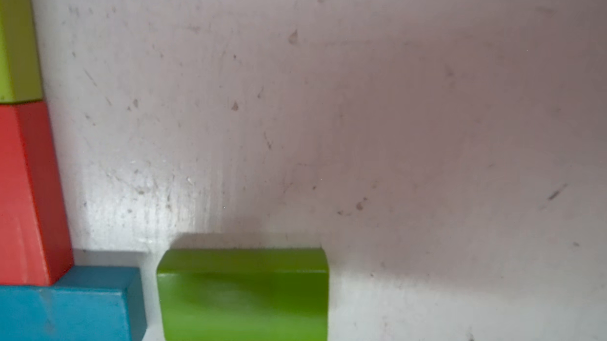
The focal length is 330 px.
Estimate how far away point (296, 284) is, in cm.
11.2
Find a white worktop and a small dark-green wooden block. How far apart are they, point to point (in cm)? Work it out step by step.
White worktop: at (460, 87), depth ≈ 10.5 cm
Small dark-green wooden block: at (242, 296), depth ≈ 11.4 cm
Offset across the image ≈ 9.6 cm
Depth offset = 11.4 - 10.5 = 0.9 cm
Distance = √(offset across the image² + depth offset²) = √(9.6² + 0.9²) = 9.6 cm
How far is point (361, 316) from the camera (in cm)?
13.2
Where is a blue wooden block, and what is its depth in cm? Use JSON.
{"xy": [54, 316], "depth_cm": 12.4}
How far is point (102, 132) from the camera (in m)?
0.116
